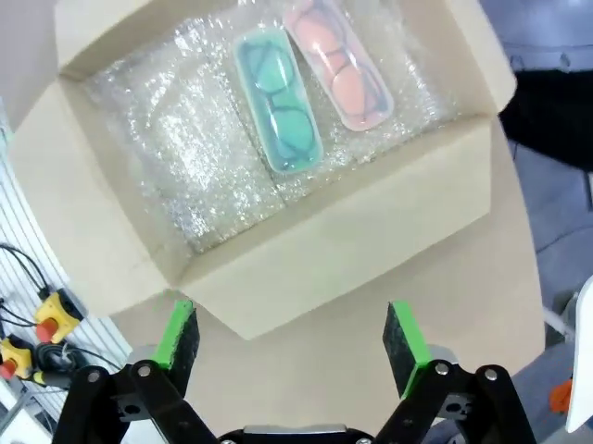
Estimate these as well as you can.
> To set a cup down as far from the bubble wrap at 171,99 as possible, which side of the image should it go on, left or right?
Right
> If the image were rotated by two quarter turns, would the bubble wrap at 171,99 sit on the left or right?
Right
